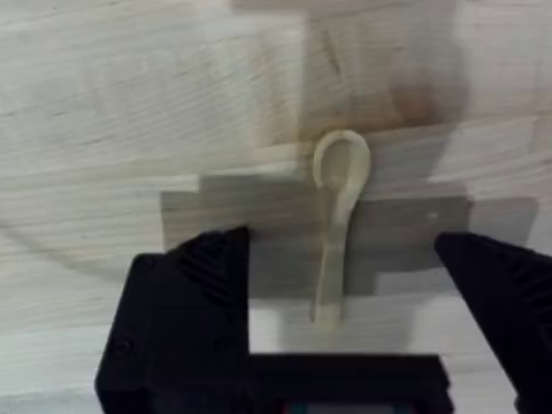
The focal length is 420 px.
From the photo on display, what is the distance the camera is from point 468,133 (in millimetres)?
191

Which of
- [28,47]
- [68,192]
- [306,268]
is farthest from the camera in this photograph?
[306,268]

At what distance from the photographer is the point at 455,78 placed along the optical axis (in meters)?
0.181

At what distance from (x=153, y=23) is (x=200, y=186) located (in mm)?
72

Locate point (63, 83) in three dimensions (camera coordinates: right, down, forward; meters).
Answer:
(-0.089, -0.052, 0.171)

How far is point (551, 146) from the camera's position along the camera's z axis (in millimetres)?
196

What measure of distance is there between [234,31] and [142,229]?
101mm

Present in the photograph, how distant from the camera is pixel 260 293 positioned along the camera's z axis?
0.735 ft

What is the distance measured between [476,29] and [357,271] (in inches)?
4.77

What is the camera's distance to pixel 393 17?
0.554 feet

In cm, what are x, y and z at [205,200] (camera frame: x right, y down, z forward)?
(-3.4, -0.3, 19.8)

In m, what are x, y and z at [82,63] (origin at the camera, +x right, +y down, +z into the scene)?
(-0.080, -0.059, 0.168)

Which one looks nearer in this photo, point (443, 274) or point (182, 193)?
point (182, 193)

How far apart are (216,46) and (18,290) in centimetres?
16.4

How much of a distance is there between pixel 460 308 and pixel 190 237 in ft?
0.498

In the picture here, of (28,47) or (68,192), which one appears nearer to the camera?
(28,47)

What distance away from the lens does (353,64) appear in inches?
6.91

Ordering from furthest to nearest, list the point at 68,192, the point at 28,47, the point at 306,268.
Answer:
the point at 306,268, the point at 68,192, the point at 28,47

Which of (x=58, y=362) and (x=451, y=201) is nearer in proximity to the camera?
(x=451, y=201)

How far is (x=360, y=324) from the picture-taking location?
23.7 centimetres

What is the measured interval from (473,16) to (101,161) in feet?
0.547

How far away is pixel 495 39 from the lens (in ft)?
0.573

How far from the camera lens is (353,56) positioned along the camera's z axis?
0.571ft
